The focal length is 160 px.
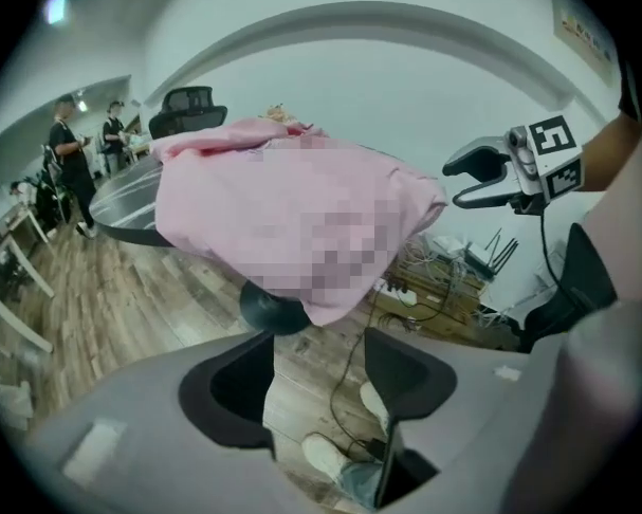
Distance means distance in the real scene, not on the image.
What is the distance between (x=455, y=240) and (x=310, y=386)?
3.400 feet

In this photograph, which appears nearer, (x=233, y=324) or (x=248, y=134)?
(x=248, y=134)

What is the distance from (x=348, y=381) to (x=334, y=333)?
225mm

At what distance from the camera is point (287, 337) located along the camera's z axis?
69.2 cm

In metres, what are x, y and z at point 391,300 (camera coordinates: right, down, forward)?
(0.378, 0.236, 0.804)

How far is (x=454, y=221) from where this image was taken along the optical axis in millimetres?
758

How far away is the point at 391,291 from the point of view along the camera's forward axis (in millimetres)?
798

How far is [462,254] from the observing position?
0.69 m

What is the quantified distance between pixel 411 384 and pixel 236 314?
857 mm

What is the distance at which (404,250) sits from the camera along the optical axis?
793 mm

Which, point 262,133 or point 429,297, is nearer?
point 262,133

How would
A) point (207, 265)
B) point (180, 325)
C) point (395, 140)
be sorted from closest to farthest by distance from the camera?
point (180, 325)
point (395, 140)
point (207, 265)

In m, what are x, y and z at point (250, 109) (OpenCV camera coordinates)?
(-0.552, -1.160, 0.911)

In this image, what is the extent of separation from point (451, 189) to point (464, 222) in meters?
0.21

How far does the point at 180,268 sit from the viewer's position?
856 mm

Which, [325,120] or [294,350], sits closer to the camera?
[294,350]

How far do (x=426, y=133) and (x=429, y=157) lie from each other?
12.3 cm

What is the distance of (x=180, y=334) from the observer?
59.0 centimetres

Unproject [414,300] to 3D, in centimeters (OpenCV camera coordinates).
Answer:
(49.4, 23.5, 77.2)

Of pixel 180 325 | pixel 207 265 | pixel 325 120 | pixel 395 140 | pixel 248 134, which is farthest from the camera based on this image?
pixel 207 265

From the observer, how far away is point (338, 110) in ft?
2.36

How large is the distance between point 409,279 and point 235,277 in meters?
0.99

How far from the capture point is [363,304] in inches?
33.87
